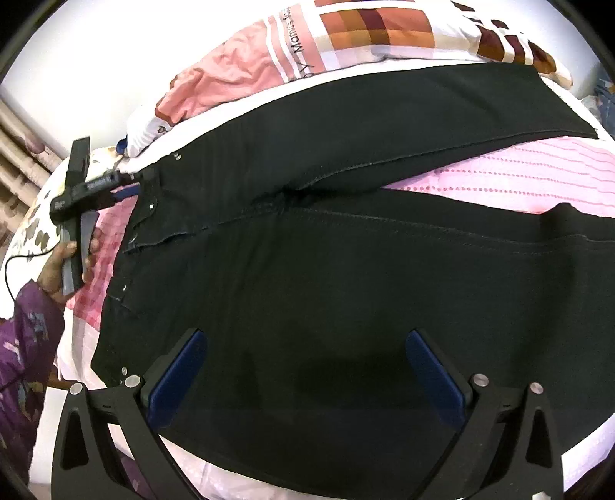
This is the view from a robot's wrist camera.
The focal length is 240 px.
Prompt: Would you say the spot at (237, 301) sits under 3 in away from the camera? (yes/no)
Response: no

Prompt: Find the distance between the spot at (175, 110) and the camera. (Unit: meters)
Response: Around 0.393 m.

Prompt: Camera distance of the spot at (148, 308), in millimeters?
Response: It's 194 mm away.

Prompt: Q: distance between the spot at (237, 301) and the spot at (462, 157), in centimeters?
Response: It's about 21.4 cm.

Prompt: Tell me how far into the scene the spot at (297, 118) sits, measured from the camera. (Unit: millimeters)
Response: Maybe 248 mm.

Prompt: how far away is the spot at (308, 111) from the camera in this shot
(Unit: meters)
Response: About 0.249 m.

